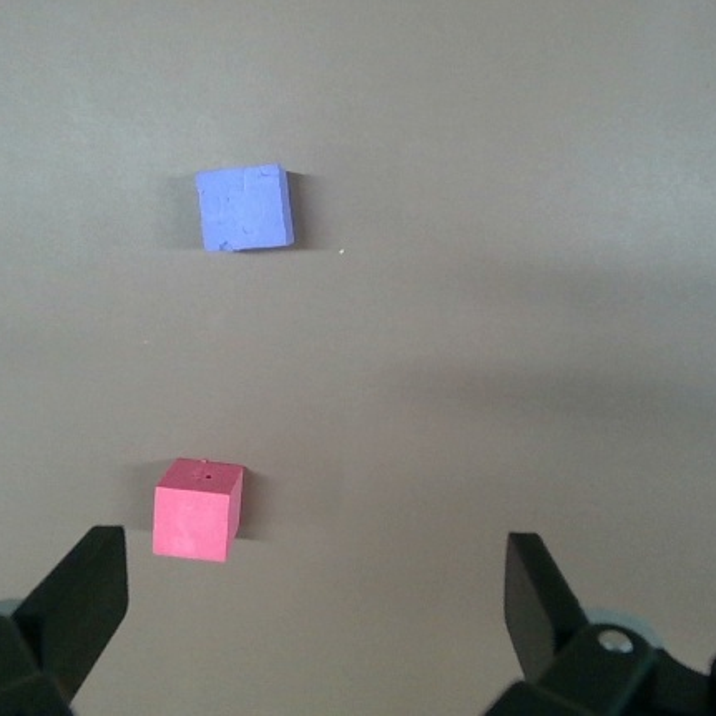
[request] How much is the width of the purple-blue cube seen at (246, 213)? A rough figure will do.
[reply] About 66mm.
[request] width of the red-pink cube seen at (198, 492)? A rough figure will do.
[reply] 66mm, roughly.
[request] Guess how far the purple-blue cube seen at (246, 213) is from the lens. A rough figure will do.
[reply] It's roughly 473mm from the lens.
[request] I'd like the distance from the camera to the red-pink cube seen at (198, 492). A rough figure will do.
[reply] I'd say 511mm.
